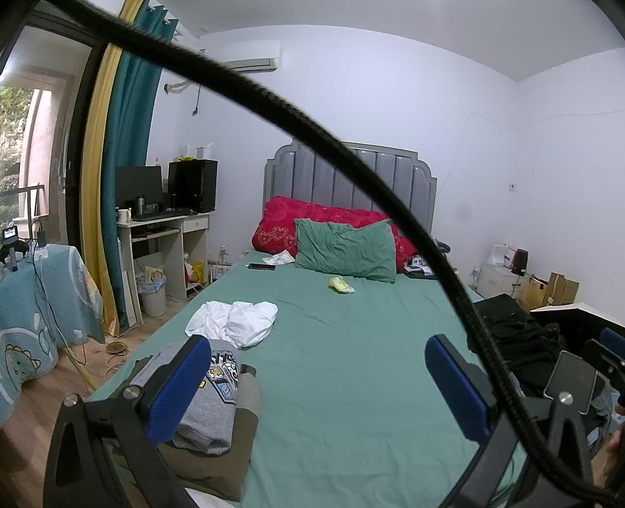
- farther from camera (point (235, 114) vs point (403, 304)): point (235, 114)
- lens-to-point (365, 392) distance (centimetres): 59
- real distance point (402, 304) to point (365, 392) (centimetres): 66
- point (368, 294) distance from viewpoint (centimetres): 128
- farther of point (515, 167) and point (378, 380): point (515, 167)
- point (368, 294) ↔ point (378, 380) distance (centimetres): 66
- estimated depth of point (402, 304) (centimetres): 117
